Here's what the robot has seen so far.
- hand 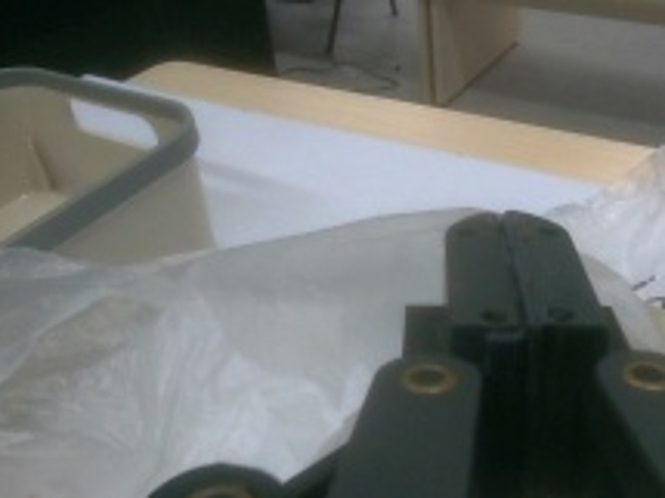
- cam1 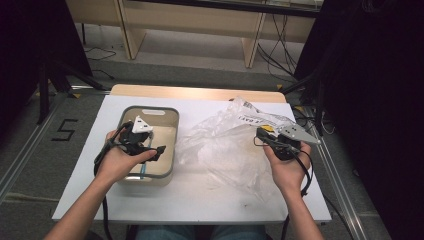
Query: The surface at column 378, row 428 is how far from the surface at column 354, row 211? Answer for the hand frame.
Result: About 38.3 centimetres
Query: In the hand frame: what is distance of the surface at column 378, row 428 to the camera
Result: About 6.4 centimetres
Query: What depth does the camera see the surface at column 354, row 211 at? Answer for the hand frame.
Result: About 44.5 centimetres
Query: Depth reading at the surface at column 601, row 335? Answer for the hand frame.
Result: About 7.5 centimetres
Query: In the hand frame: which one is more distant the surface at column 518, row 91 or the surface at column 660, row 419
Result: The surface at column 518, row 91
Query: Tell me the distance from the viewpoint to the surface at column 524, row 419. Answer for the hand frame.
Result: About 7.8 centimetres
